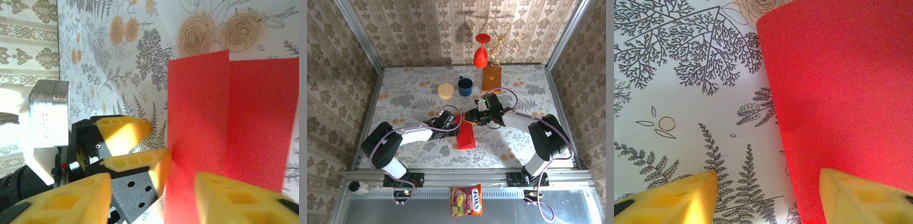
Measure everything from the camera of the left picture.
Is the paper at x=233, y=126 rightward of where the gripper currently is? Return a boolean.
True
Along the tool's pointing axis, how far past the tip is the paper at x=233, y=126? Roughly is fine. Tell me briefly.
2 inches forward.
